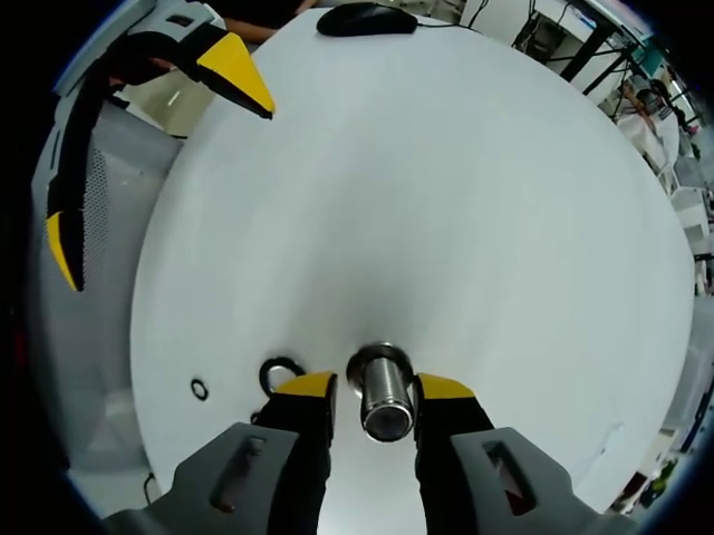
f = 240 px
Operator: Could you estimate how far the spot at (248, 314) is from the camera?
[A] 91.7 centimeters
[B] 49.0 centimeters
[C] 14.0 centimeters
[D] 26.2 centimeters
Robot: [C]
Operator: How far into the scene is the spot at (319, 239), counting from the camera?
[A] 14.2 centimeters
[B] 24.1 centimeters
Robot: [A]
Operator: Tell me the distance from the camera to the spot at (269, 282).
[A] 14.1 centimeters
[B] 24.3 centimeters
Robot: [A]
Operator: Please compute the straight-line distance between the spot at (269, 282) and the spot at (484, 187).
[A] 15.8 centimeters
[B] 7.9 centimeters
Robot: [A]
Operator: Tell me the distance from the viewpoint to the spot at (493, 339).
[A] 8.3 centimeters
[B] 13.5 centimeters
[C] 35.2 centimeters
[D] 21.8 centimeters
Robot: [B]
